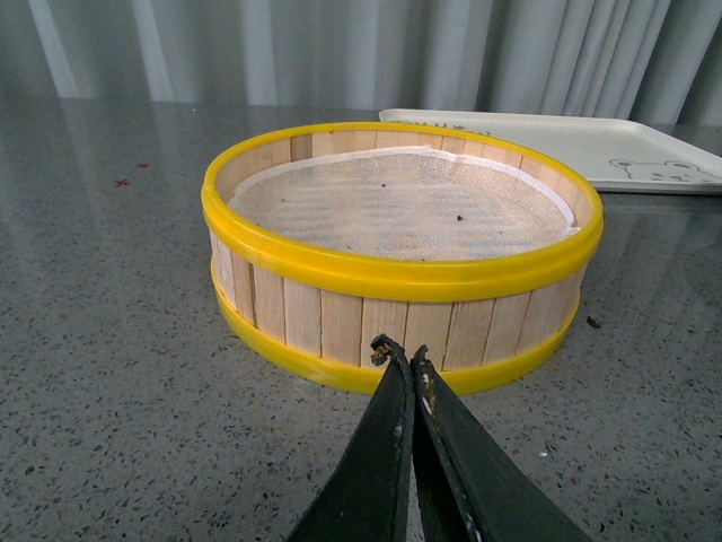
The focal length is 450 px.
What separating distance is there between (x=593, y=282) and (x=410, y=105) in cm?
52.6

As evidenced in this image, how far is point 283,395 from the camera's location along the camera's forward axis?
0.199 metres

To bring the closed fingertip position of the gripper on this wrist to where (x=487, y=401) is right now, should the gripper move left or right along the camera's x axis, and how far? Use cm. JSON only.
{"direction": "right", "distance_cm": 4.8}

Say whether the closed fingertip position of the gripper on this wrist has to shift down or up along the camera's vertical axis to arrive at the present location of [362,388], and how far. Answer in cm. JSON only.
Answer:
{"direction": "down", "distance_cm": 2.8}

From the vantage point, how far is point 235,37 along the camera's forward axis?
67.0 centimetres

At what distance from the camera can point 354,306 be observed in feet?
0.586

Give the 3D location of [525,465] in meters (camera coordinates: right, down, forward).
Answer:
(0.064, 0.073, 0.173)

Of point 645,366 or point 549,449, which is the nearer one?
point 549,449

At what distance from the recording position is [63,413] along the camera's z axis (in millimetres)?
184

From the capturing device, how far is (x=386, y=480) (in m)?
0.064

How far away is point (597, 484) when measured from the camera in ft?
0.549

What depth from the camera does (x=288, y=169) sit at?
32.8 centimetres

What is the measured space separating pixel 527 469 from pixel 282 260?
0.410 feet

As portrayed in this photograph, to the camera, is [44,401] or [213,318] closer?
[44,401]

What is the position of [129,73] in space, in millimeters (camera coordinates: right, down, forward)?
(-361, -317, 695)

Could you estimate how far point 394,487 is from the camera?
6.3 centimetres

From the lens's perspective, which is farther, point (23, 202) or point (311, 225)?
point (23, 202)

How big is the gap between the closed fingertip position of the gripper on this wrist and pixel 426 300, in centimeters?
7.4

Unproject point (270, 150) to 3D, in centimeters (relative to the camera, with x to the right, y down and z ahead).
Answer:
(-6.2, -8.8, 31.1)

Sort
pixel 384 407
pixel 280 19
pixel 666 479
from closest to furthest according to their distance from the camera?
pixel 384 407
pixel 666 479
pixel 280 19

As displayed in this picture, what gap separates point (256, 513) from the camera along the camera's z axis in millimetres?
153

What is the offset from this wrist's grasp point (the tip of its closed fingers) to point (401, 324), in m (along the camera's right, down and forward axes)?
(0.007, -0.003, 0.079)

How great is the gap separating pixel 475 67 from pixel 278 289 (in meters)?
0.630

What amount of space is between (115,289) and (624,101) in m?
0.774

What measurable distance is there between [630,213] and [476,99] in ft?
1.319

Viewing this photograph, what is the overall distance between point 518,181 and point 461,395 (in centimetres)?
17.9

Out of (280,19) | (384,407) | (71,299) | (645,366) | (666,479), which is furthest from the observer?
(280,19)
